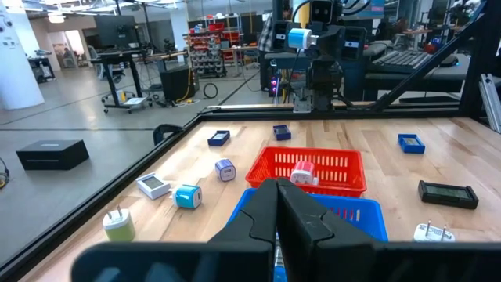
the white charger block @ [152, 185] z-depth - 17 inches
